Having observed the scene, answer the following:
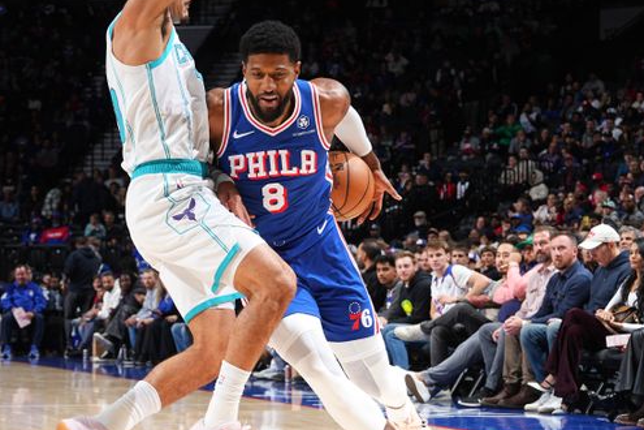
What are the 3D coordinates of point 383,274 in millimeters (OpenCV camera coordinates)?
(521, 505, 10947)

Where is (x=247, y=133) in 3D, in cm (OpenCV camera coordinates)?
(-27, -29, 463)

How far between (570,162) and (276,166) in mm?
12700

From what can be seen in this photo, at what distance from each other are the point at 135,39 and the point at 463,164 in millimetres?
14174

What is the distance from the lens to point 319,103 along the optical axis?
4.69 metres

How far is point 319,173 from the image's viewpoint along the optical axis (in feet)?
15.6

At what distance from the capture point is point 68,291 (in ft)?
53.2

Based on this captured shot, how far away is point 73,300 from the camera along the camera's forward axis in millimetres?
16131

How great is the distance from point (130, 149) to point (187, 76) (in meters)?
0.32

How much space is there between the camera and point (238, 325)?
4.22 m

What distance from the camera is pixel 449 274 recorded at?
10393 mm

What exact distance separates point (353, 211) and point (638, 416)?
3.38 m

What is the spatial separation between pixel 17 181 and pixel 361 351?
1824 centimetres

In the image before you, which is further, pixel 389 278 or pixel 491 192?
pixel 491 192

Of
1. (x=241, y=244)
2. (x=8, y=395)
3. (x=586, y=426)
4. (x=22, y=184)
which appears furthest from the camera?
(x=22, y=184)

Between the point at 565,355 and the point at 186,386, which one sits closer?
the point at 186,386

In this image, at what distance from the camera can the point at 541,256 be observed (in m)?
9.44

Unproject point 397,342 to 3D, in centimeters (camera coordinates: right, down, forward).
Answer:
(60, 101, 1023)

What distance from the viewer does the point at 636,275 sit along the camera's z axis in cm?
861

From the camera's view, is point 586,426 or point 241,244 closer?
point 241,244

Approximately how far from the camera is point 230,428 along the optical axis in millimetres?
4262

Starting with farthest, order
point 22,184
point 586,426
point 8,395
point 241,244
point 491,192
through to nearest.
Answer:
point 22,184
point 491,192
point 8,395
point 586,426
point 241,244

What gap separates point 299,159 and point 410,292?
593 cm
